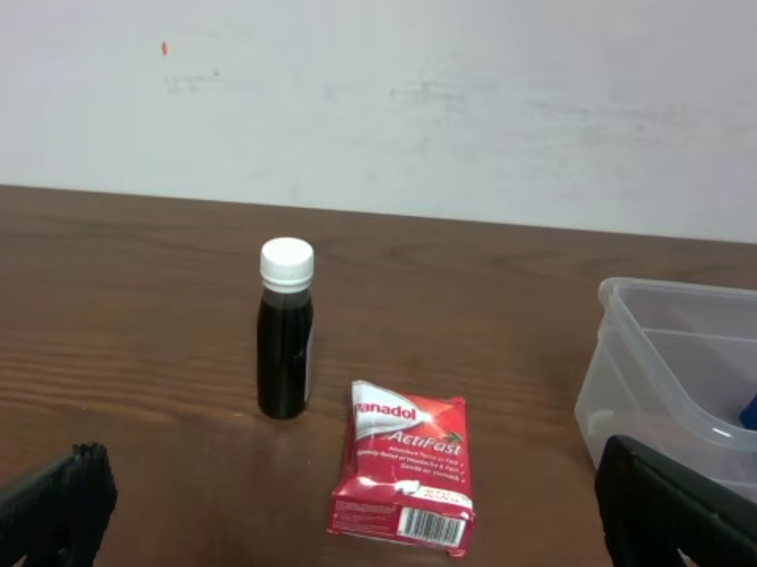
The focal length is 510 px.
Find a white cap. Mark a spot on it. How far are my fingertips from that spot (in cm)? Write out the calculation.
Where the fingertips would meet: at (337, 466), depth ~ 9.5 cm
White cap: at (287, 252), depth ~ 28.1 cm
Forward = object depth - fingertip depth = 28.1 - 9.5 = 18.6 cm
Right of the fingertips ~ -2.9 cm
Down from the fingertips ~ -5.1 cm
Distance = sqrt(forward**2 + right**2 + down**2) = sqrt(18.6**2 + (-2.9)**2 + (-5.1)**2) = 19.5 cm
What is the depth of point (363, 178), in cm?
57.9
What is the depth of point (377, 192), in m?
0.59
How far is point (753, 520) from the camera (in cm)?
6.3
